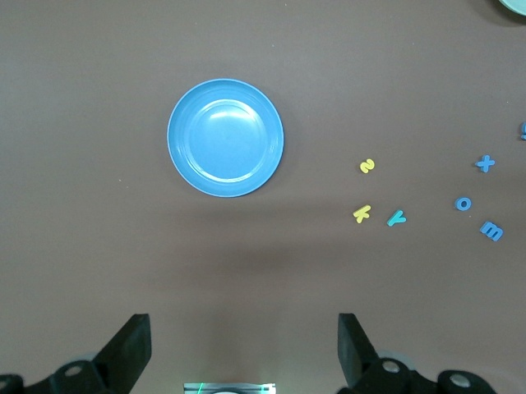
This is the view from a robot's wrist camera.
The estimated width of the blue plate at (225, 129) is 19.6 cm.
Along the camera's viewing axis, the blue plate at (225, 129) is 55.3 cm out.
